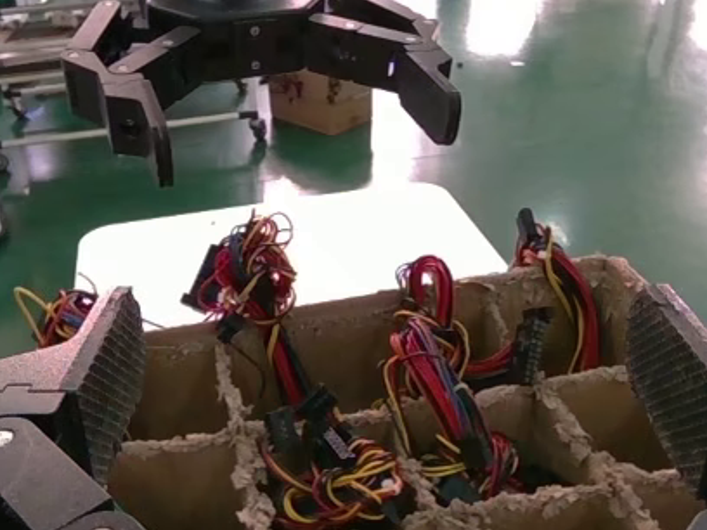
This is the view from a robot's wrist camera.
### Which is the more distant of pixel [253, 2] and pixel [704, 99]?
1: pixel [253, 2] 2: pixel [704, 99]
2

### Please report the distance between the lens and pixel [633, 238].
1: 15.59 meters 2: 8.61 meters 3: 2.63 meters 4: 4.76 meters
3

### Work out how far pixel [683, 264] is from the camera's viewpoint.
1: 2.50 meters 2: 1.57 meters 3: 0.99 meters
1

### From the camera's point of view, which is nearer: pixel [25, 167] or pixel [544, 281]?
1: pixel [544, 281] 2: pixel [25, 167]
1

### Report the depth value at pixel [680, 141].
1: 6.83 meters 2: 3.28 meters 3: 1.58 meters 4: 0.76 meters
2

